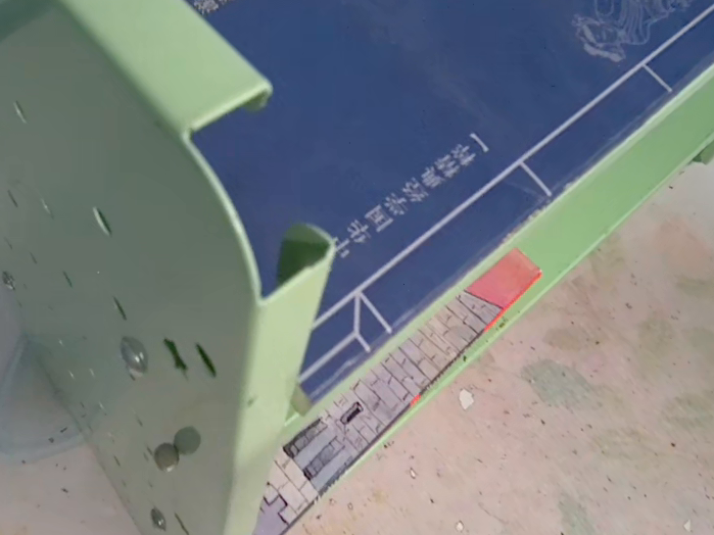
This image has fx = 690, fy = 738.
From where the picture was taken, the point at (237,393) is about 4.1 inches away.
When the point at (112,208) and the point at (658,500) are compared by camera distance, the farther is the point at (658,500).
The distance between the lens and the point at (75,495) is 15.2 inches.
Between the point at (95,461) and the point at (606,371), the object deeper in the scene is the point at (606,371).
